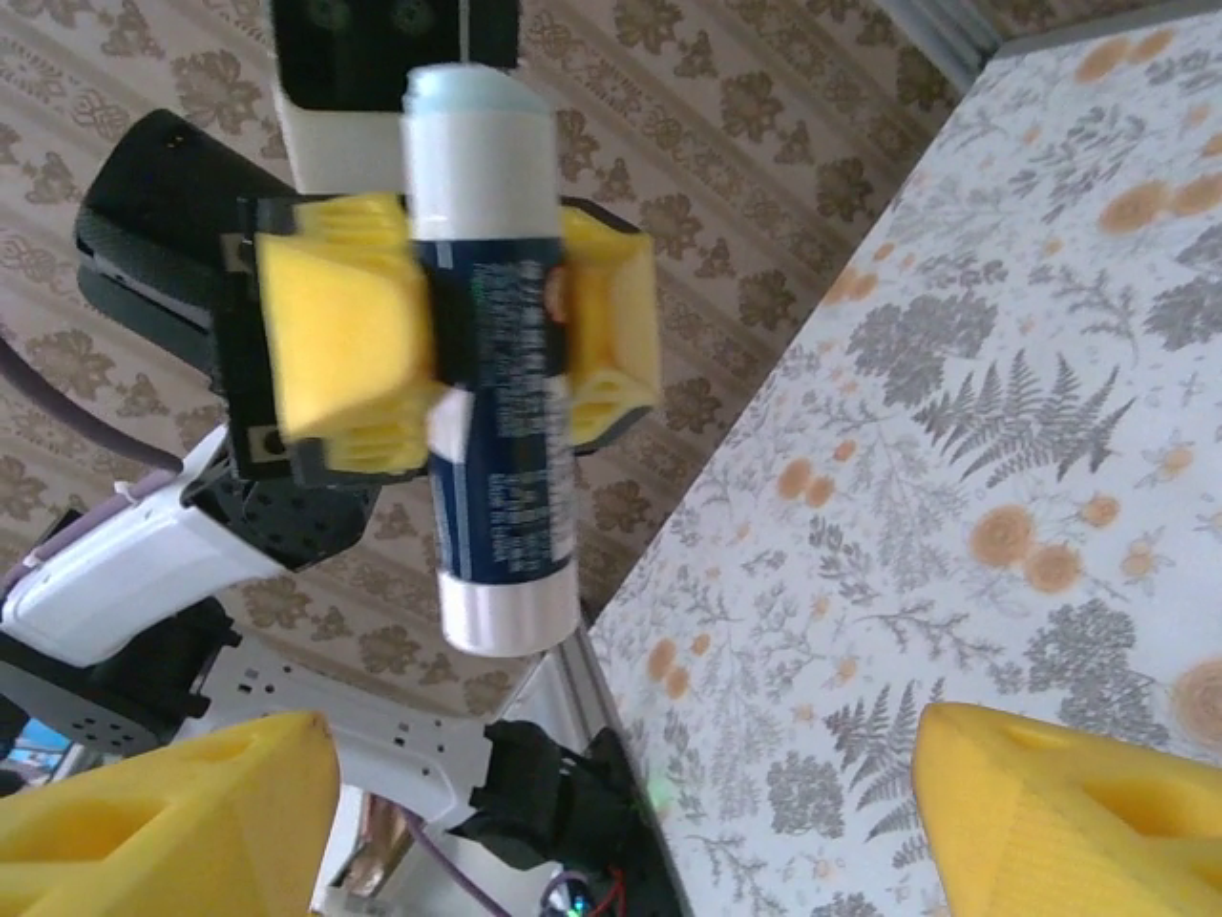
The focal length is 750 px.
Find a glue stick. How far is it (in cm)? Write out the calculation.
Location: (478, 128)
Edge pixels: (475, 65), (514, 654)
Span in pixels = √((514 − 475)² + (654 − 65)²) = 590 px
True span ≈ 9.3 cm
Distance from the camera = focal length × true span ÷ span in pixels = 750 × 9.3 ÷ 590 = 11.8 cm
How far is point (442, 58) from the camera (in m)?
0.171
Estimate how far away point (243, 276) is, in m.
0.173
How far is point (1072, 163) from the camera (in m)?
0.552
